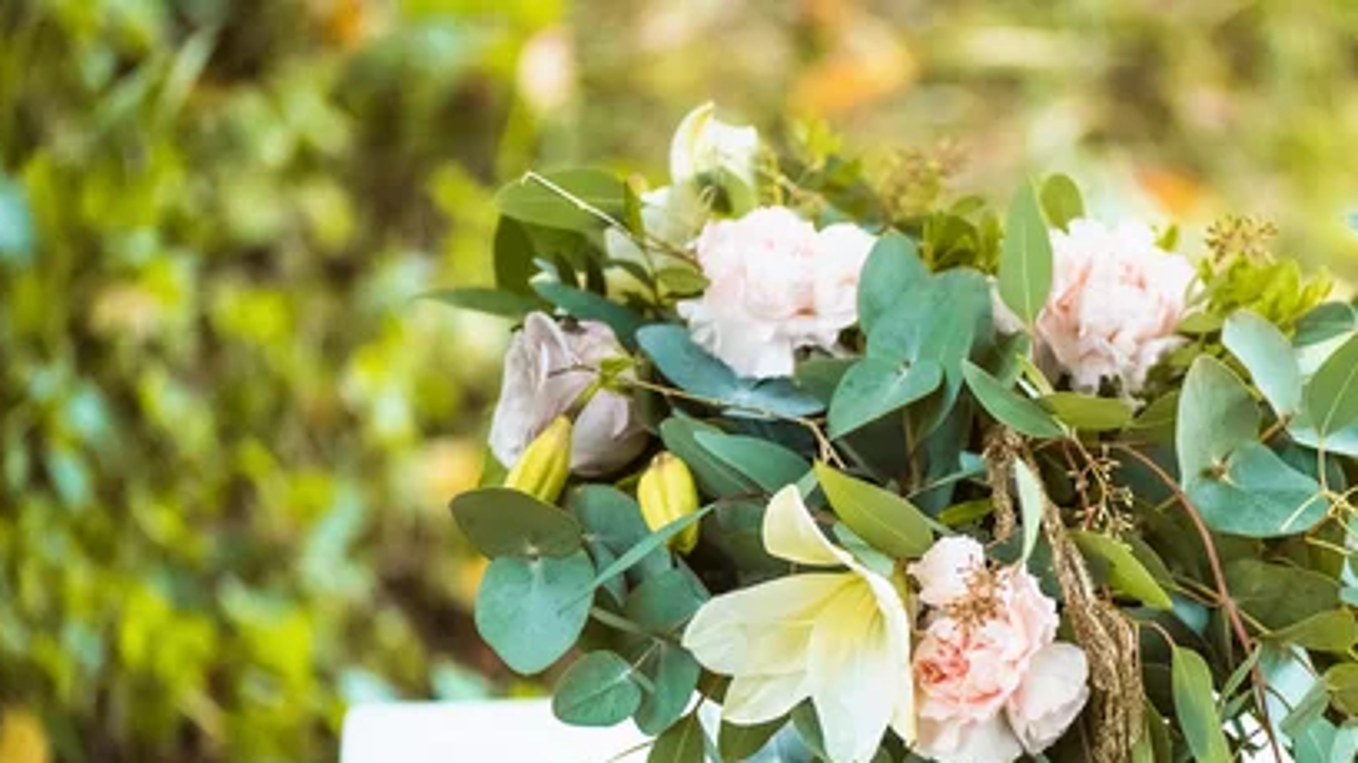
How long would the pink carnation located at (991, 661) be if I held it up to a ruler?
7 cm.
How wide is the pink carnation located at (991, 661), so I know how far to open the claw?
5 cm.
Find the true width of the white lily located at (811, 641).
8 cm.
